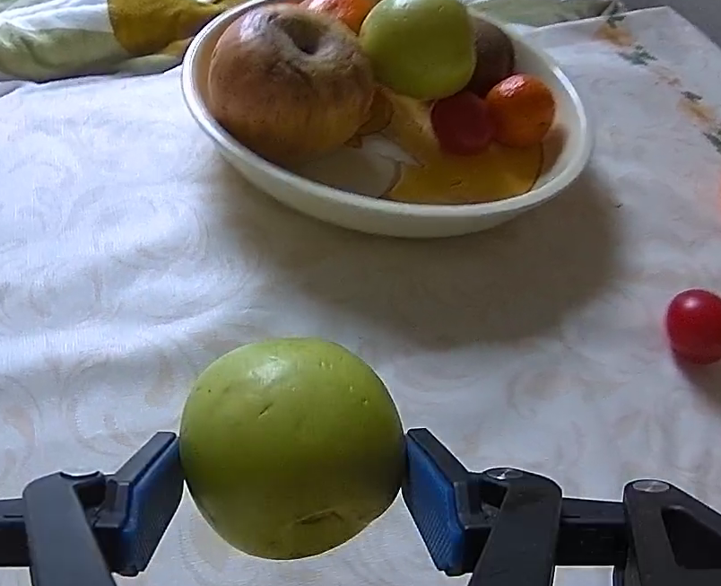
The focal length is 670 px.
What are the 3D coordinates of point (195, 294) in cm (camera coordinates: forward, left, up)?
(24.3, 6.1, -0.1)

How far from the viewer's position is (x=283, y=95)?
0.243 metres

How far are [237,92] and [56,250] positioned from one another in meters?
0.096

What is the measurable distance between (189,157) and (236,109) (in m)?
0.054

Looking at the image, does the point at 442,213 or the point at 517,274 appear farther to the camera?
the point at 517,274

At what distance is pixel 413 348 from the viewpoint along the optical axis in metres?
0.242

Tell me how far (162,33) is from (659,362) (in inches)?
23.50

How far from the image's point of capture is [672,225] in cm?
31.2

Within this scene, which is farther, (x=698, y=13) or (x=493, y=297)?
(x=698, y=13)

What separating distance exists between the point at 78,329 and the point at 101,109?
0.451 feet

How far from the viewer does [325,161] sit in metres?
0.294

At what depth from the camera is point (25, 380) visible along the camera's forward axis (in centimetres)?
20.9

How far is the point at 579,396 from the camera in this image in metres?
0.238

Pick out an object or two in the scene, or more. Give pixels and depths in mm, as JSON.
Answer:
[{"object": "cream fruit bowl", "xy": [388, 208], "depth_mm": 237}, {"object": "tomato", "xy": [699, 327], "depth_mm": 245}, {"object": "green apple", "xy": [291, 446], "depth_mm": 121}]

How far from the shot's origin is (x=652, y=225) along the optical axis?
310 mm

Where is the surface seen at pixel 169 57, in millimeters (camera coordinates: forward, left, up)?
(644, 195, 245)

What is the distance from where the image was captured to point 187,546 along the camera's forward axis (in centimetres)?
18.4

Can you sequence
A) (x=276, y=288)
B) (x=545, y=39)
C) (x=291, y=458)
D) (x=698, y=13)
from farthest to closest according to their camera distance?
(x=698, y=13) > (x=545, y=39) > (x=276, y=288) > (x=291, y=458)
